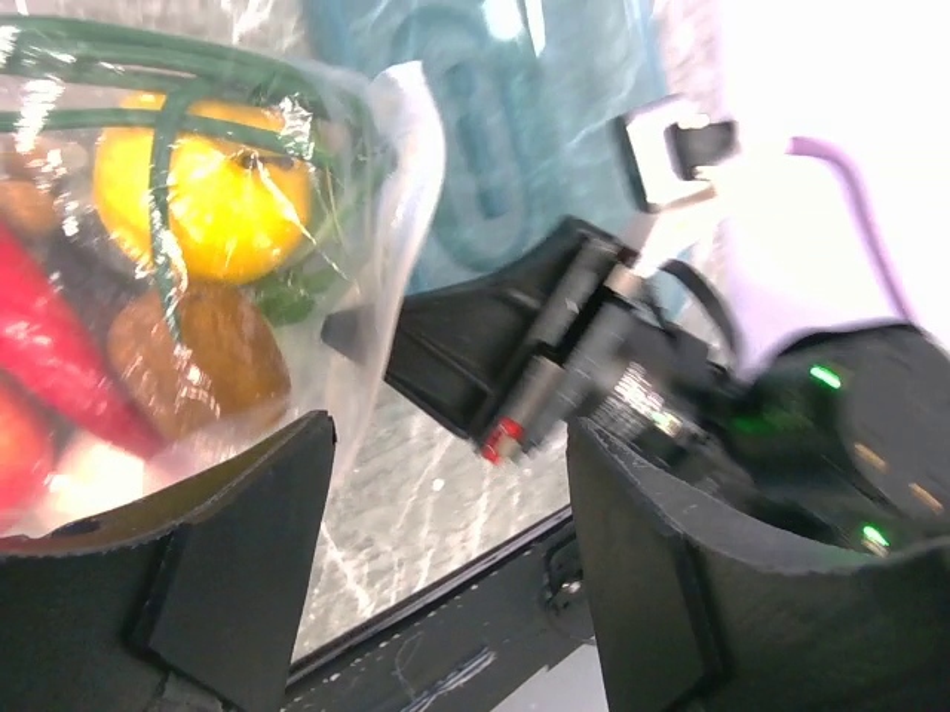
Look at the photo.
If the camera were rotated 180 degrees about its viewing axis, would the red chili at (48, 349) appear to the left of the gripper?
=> no
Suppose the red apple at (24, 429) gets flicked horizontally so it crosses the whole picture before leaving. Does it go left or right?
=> right
